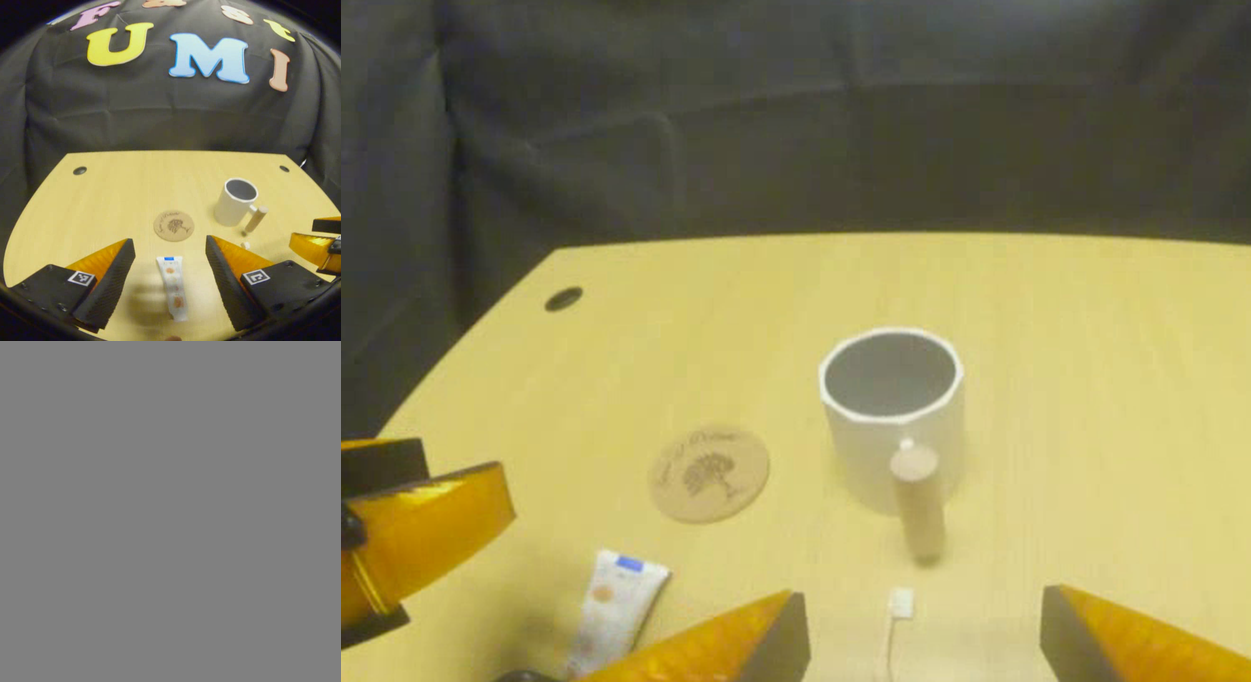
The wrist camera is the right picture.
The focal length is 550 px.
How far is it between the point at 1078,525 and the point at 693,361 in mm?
359

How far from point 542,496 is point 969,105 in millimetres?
650

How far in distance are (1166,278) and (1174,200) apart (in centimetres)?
19.1

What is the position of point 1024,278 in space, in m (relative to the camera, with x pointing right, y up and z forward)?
(0.236, 0.076, 0.519)

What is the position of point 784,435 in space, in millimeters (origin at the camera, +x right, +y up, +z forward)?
(-10, -79, 395)

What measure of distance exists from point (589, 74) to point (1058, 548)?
889 mm

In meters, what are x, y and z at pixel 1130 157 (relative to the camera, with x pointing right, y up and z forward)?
(0.409, 0.275, 0.546)

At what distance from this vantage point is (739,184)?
740mm

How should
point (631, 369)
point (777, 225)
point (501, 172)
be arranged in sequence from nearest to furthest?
point (631, 369) < point (777, 225) < point (501, 172)

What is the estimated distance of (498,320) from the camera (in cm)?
64.9

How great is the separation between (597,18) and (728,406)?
69.1 centimetres

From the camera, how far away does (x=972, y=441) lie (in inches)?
14.03

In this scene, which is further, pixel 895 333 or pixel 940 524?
pixel 895 333

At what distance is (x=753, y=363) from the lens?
47.4 cm

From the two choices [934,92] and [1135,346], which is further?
[934,92]

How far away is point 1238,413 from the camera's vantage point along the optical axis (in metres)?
0.304

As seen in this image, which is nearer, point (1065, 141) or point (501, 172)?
point (1065, 141)

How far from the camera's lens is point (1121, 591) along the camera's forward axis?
0.231m

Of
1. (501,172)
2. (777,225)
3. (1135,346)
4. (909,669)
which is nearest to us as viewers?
(909,669)

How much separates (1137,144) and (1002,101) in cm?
18.9

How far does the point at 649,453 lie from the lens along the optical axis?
1.319 ft

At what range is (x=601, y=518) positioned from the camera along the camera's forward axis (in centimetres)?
35.6

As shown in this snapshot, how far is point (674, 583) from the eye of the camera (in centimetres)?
30.4
